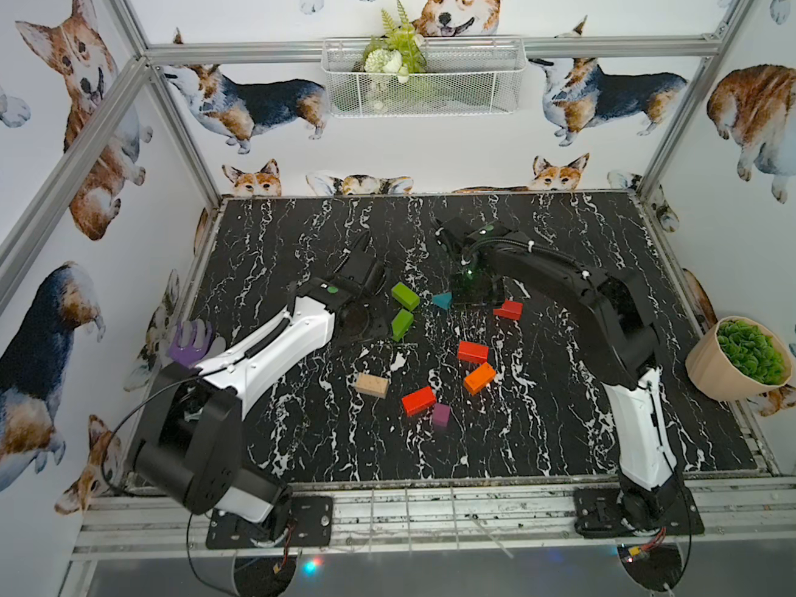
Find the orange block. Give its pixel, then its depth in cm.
(481, 378), 88.8 cm
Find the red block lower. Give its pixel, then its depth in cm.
(415, 403), 85.6 cm
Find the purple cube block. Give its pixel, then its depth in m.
(442, 412), 0.862 m
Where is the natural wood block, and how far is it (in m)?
(374, 386), 0.877 m
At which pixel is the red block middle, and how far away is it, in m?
(469, 352), 0.923 m
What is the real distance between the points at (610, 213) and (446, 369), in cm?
62.9
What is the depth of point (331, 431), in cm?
85.1
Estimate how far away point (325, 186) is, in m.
1.26
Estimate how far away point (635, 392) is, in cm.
58.3
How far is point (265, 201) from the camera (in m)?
1.24
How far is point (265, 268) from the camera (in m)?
1.10
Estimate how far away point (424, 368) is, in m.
0.93
